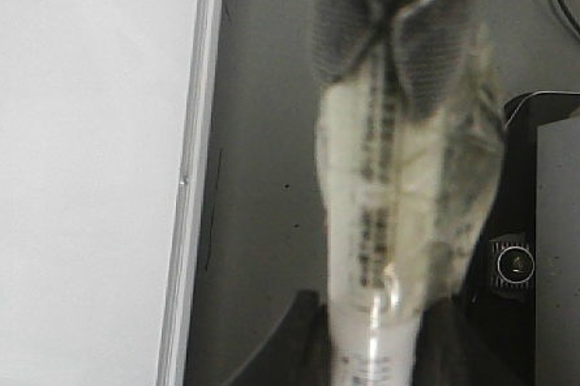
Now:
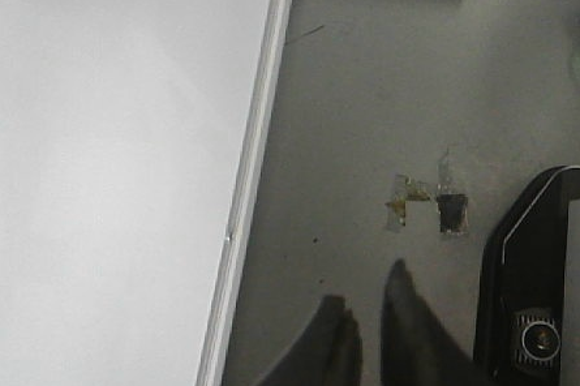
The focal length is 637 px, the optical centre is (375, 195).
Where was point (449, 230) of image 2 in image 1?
hidden
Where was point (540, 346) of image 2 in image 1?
[515, 270]
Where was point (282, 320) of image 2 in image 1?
[260, 266]
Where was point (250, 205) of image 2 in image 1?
[207, 144]
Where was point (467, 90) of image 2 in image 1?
hidden
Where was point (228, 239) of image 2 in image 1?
[183, 184]
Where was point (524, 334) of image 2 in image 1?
[499, 260]
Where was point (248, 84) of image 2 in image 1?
[193, 17]
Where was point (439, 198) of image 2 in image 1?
hidden
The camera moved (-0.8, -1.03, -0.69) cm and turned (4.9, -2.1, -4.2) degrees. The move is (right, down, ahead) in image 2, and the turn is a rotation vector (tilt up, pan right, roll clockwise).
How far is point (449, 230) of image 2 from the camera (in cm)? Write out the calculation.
In image 1: hidden, so can't triangulate
Estimated depth ≈ 104.9 cm
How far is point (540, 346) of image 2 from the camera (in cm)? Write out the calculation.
In image 1: (515, 270)
Lens distortion: small
Without the rotation = (515, 270) rotated by (-4.9, 2.1, 4.2) degrees = (534, 338)
Parallax in y = 338 - 346 = -8 px, too small to triangulate
Estimated depth ≈ 83.7 cm
